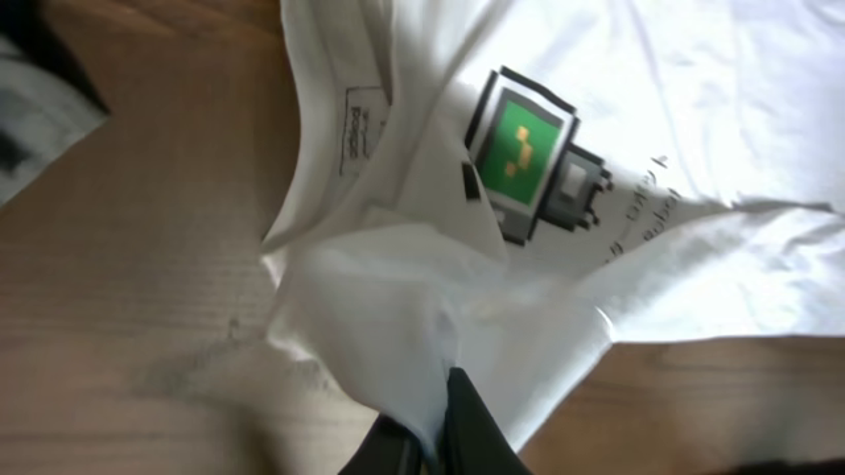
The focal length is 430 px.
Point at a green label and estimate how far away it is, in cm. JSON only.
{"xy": [526, 133], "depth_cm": 30.5}
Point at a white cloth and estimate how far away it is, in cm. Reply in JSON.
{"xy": [700, 81], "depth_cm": 33.7}
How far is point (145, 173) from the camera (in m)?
0.25
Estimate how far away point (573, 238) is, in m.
0.34
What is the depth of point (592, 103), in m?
0.32
